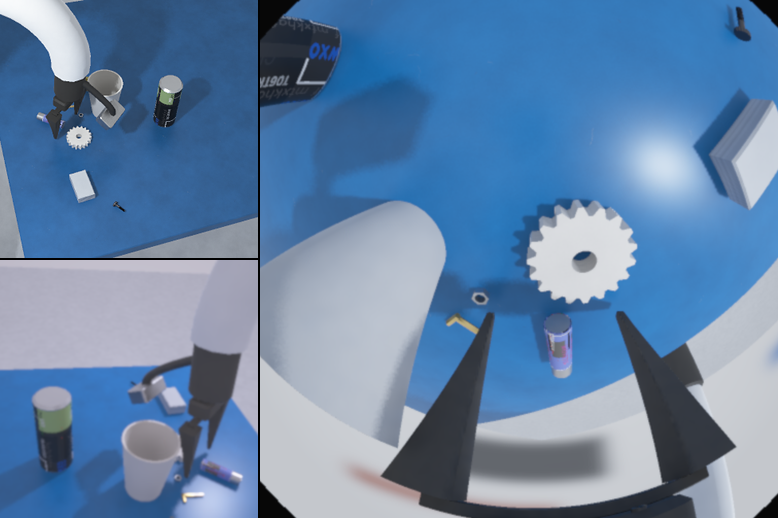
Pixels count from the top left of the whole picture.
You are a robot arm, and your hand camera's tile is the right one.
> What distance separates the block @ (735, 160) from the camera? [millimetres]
Approx. 56 millimetres
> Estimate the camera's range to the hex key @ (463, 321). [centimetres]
Approx. 14.6 centimetres
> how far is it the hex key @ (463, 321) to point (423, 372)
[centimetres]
Approx. 13.3 centimetres
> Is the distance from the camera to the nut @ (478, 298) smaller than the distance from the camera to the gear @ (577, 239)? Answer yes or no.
No
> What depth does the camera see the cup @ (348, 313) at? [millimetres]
Approx. 42 millimetres
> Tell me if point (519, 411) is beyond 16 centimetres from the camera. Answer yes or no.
Yes
